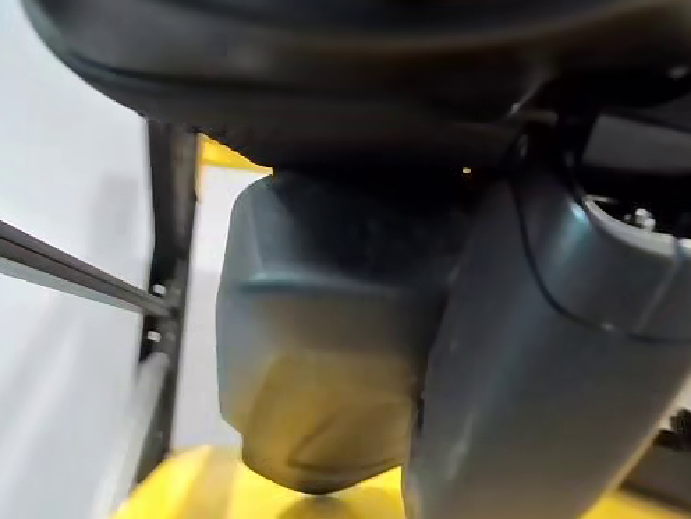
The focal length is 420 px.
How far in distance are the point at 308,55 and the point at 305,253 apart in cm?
4.1

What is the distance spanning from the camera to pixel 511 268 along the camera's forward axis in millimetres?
60

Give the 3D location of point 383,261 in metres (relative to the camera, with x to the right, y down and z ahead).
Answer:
(0.008, 0.000, 0.086)

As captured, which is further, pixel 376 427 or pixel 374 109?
pixel 376 427

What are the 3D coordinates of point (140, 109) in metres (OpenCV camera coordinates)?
(-0.032, -0.024, 0.072)

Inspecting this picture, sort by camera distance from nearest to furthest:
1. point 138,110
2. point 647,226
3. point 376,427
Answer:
point 647,226, point 138,110, point 376,427

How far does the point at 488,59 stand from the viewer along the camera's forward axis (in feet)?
0.18

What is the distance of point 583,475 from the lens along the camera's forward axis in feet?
0.23

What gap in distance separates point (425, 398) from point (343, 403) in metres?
0.03

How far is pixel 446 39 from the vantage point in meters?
0.05

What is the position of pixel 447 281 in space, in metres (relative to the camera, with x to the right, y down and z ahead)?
(0.020, 0.004, 0.081)

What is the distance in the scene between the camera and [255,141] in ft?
0.26

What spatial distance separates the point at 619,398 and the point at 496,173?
0.04m

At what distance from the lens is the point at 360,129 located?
0.07 meters

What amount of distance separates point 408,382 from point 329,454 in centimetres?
6.9

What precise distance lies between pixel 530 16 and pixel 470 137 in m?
0.02

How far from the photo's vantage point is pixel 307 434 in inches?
5.24

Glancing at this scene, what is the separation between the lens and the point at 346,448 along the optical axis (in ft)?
0.47

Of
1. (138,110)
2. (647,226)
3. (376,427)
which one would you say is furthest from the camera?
(376,427)

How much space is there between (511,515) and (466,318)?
44 millimetres

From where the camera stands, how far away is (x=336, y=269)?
0.09m

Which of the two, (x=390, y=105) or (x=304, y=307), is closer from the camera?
(x=390, y=105)

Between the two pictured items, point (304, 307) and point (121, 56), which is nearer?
point (121, 56)
